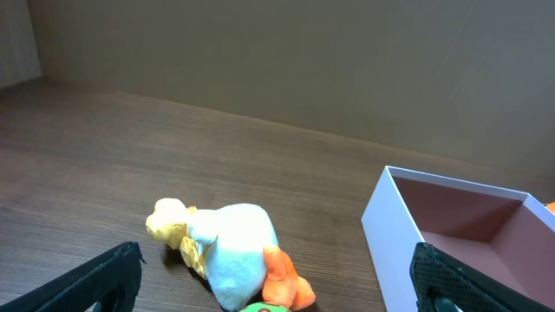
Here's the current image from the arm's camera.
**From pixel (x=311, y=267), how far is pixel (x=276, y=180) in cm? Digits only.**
16.0

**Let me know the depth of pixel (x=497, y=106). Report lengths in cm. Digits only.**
57.4

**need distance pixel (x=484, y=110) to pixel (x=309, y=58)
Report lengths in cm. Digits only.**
38.2

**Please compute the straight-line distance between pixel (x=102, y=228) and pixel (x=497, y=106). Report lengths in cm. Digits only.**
72.1

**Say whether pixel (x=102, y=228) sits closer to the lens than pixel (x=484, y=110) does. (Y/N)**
Y

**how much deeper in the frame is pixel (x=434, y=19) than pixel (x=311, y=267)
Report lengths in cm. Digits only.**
19.7

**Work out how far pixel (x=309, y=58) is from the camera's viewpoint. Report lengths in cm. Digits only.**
55.9

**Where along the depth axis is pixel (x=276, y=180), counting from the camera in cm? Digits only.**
43.8

